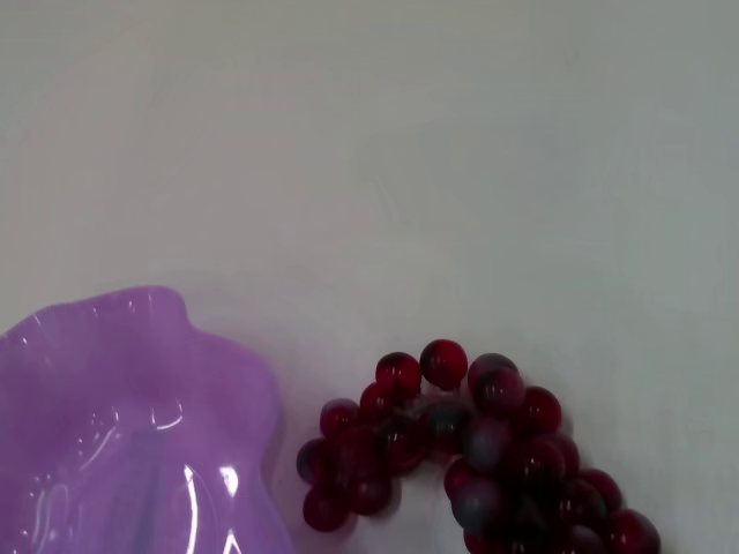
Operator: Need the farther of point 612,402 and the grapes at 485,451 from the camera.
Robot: point 612,402
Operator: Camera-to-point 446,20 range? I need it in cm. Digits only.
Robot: 40.5
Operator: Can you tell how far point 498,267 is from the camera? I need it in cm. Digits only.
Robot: 31.3
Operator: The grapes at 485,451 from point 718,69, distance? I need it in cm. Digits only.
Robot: 20.9
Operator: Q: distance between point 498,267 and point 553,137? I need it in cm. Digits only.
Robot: 7.2
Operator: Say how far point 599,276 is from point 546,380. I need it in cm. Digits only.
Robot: 5.0
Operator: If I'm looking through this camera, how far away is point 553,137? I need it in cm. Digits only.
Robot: 33.5
